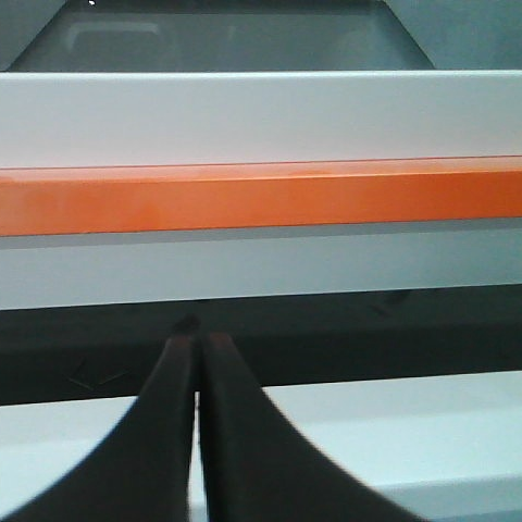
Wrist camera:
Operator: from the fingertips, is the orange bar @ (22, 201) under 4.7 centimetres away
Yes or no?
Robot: no
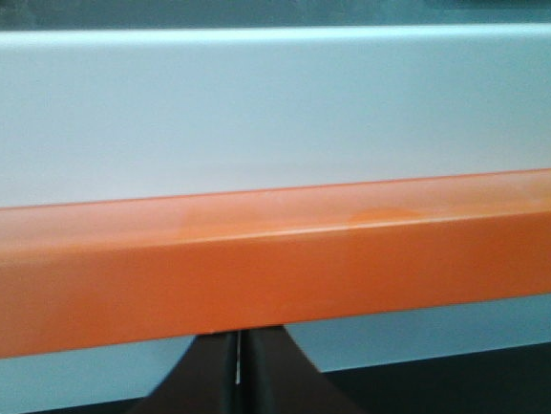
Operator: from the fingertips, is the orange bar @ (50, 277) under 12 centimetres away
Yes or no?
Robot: yes
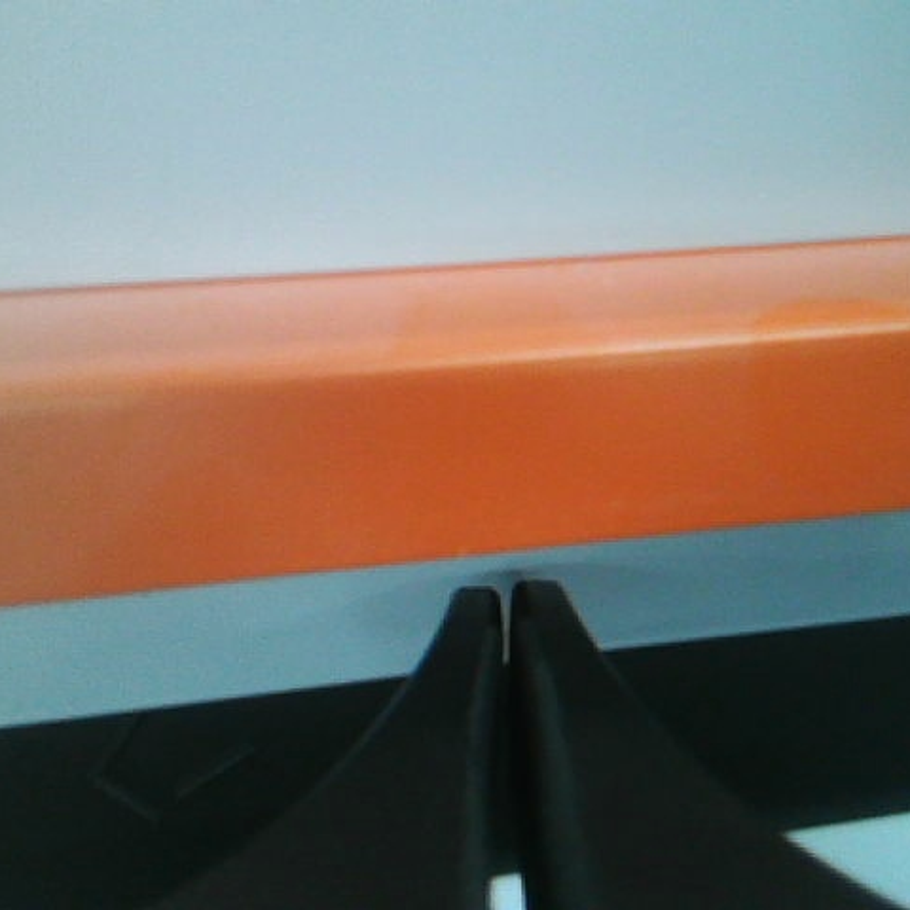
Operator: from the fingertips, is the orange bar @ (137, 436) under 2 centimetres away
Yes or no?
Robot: no
